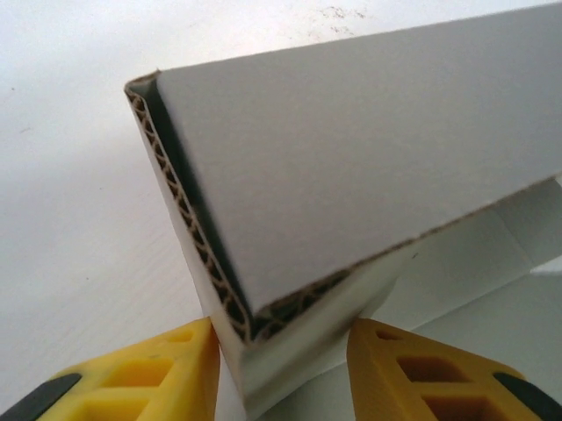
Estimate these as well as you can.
Prompt: Is point <344, 14> nearer the camera than point <488, 316>, or is it the reverse?
Response: Point <488, 316>

Prompt: Would point <477, 280> be more than 90 millimetres from the camera in this shot?
Response: Yes

Prompt: Where along the depth axis is point <555, 203>, counting from the camera in mm?
Response: About 177 millimetres

